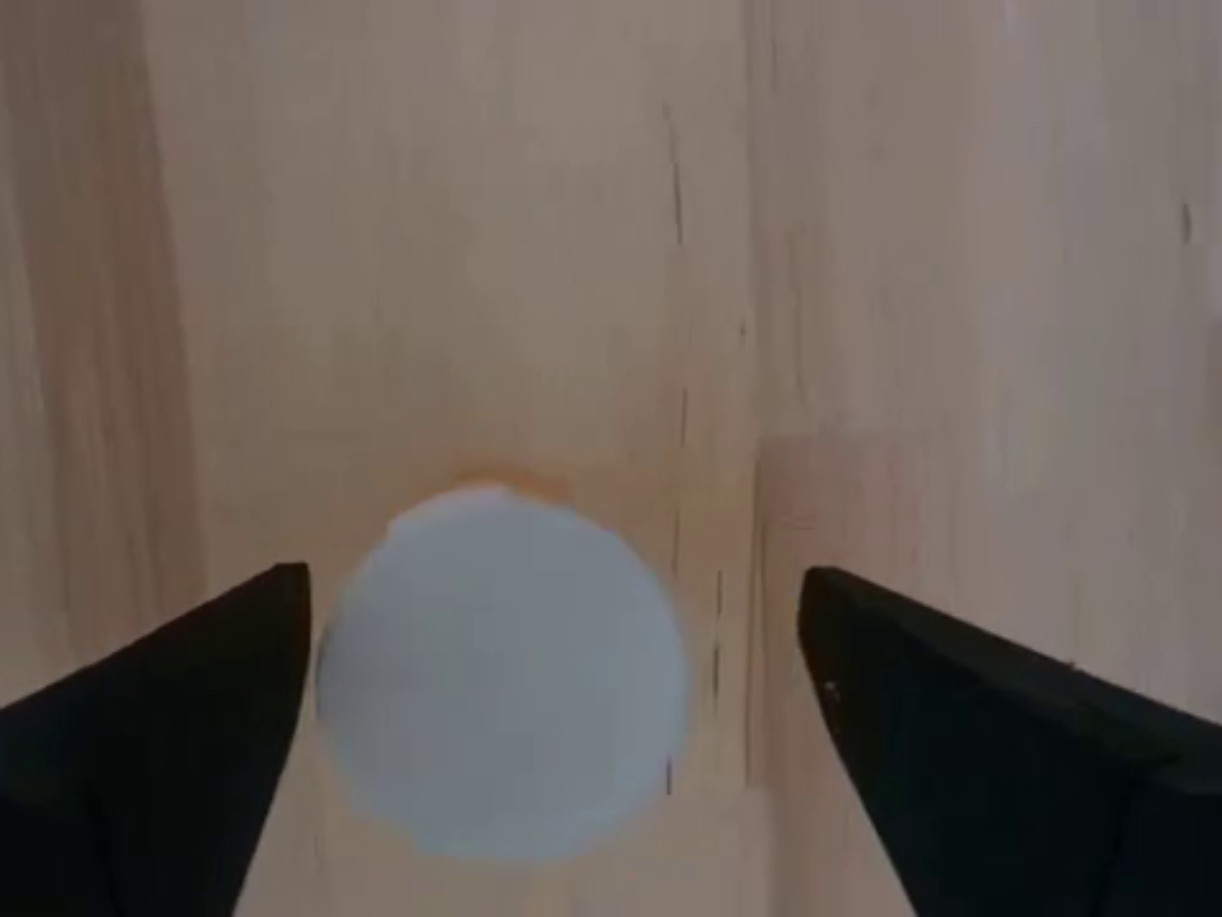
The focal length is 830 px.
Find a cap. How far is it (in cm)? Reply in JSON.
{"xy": [500, 676], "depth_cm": 9.4}
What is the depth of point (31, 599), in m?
0.159
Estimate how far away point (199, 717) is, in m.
0.073
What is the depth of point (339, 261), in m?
0.155
